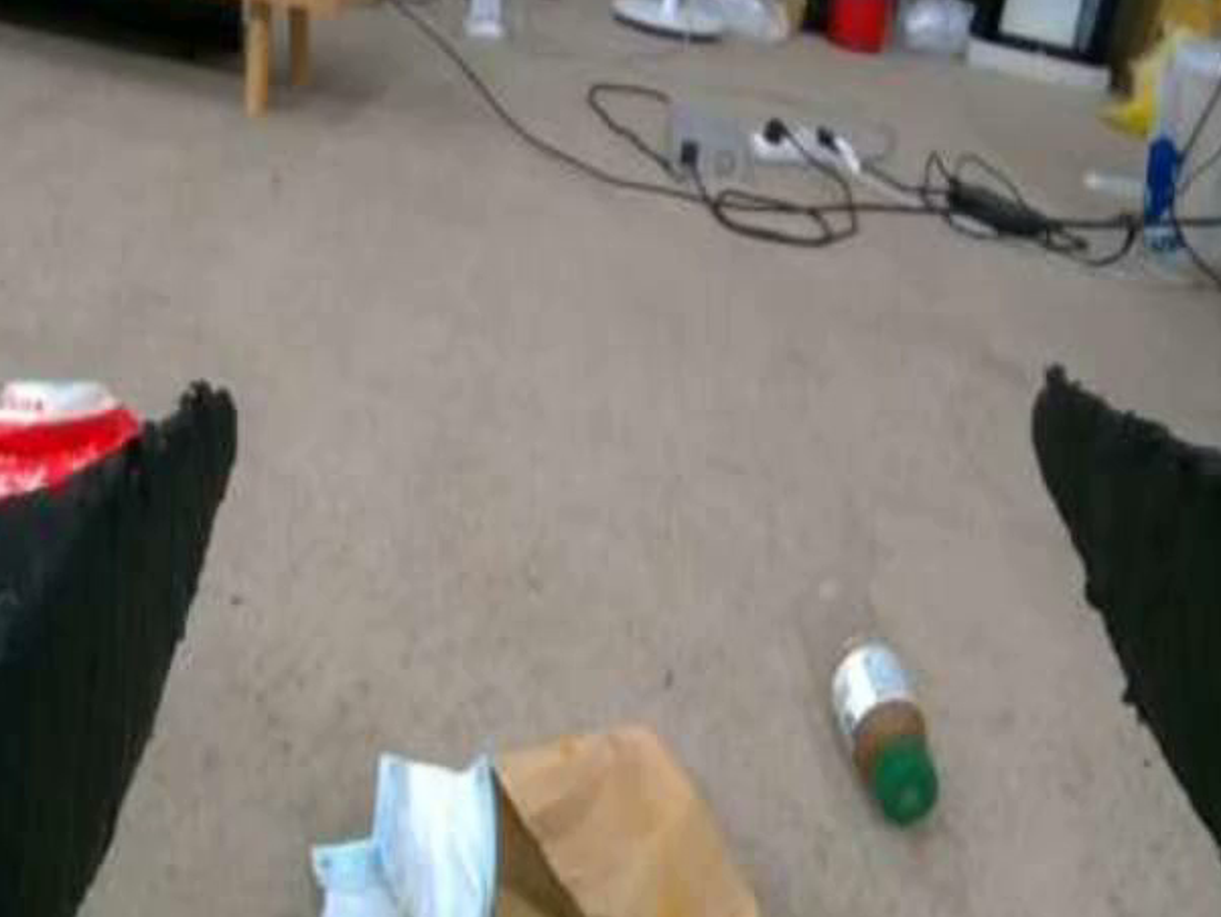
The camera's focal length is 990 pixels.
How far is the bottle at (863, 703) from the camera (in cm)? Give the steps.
Actual size ≈ 5.1 cm
Endpoints: (834, 715), (909, 685)
Size in the image = sqrt((909 - 834)^2 + (715 - 685)^2) = 81 px
Distance = focal length * actual size / size in the image = 990 * 5.1 / 81 = 62.3 cm
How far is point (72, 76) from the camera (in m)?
1.605
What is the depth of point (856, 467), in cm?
99.8
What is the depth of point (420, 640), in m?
0.699
